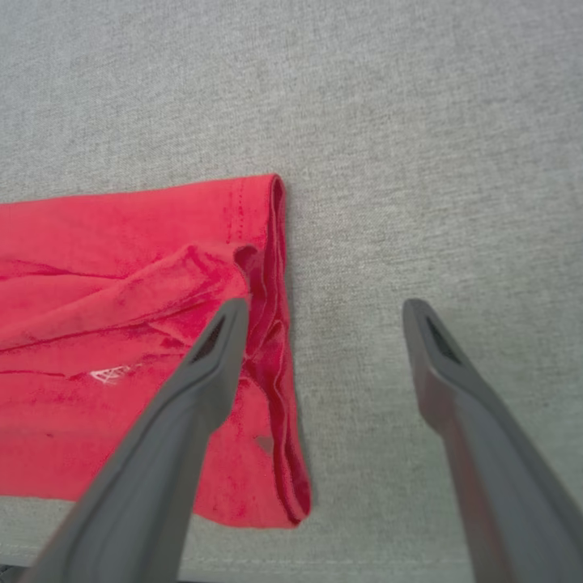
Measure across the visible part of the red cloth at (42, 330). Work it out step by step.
Actual size ≈ 13.4 cm
Edge pixels: (31, 202), (57, 497)
Apparent size = √((57 − 31)² + (497 − 202)²) = 296 px
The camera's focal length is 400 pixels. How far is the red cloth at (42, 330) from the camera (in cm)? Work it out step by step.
Depth = focal length × actual size / apparent size = 400 × 13.4 / 296 = 18.1 cm
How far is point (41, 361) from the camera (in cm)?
17.5
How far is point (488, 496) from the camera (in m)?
0.063
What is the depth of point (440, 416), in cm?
8.4
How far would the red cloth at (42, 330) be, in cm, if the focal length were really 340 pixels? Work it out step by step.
Depth = focal length × actual size / apparent size = 340 × 13.4 / 296 = 15.4 cm
